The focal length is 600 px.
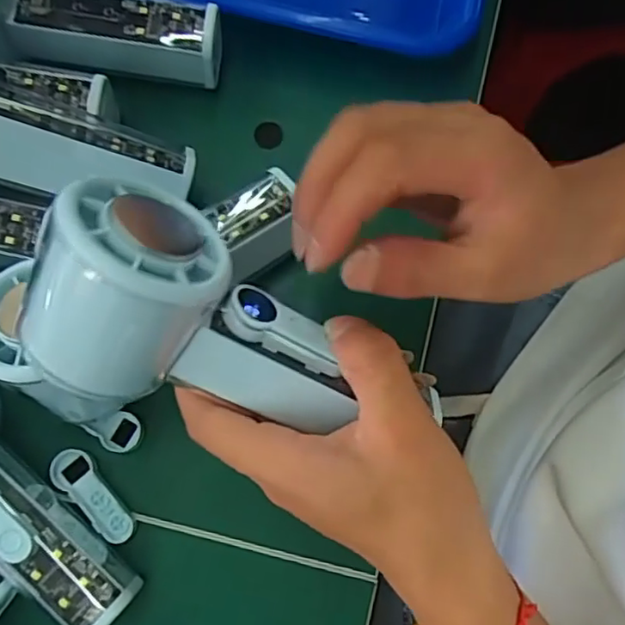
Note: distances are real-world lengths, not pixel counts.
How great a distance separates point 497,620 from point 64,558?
172mm

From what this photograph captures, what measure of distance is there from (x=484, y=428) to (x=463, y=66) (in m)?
0.20

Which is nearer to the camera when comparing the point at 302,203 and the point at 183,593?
the point at 302,203

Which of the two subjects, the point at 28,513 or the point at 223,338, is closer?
the point at 223,338

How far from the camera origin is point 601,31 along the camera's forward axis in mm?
730

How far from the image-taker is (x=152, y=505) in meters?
0.29

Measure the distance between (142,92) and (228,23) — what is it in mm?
58

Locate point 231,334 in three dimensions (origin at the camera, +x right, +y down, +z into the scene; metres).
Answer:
(-0.028, 0.008, 0.206)

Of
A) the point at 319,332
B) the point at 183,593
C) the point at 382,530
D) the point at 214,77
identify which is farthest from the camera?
the point at 214,77

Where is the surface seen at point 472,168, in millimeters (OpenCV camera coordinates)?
(50, -45, 192)

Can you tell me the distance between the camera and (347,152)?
19.3cm

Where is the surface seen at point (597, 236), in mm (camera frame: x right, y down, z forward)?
(109, -28, 232)

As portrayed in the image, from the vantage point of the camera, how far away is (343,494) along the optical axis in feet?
0.65

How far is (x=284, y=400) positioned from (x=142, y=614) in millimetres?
139

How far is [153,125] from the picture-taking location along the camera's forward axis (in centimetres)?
33.8

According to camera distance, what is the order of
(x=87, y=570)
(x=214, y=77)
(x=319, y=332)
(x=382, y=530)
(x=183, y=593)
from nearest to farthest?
1. (x=382, y=530)
2. (x=319, y=332)
3. (x=87, y=570)
4. (x=183, y=593)
5. (x=214, y=77)

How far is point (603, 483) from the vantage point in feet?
0.81

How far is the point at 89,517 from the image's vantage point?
276 mm

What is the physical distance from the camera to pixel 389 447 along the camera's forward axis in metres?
0.20

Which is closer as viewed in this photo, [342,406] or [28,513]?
[342,406]

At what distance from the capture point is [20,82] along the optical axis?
0.29 metres

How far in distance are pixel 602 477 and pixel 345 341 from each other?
0.425ft

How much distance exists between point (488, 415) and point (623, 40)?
2.076ft
